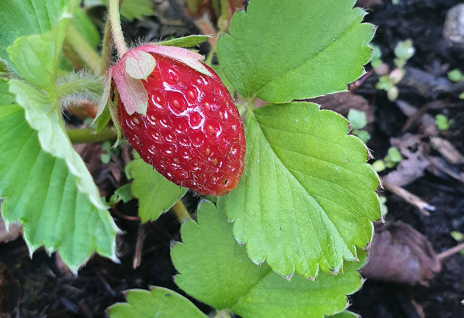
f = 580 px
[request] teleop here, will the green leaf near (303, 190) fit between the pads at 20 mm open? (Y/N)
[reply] N
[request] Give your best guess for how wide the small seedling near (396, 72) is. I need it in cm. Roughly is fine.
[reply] 1 cm
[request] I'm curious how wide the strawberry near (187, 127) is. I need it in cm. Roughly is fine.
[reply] 2 cm
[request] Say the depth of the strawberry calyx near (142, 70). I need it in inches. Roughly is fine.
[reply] 4 in
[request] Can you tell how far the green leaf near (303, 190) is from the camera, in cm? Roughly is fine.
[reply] 13 cm
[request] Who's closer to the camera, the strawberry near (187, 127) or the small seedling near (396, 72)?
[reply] the strawberry
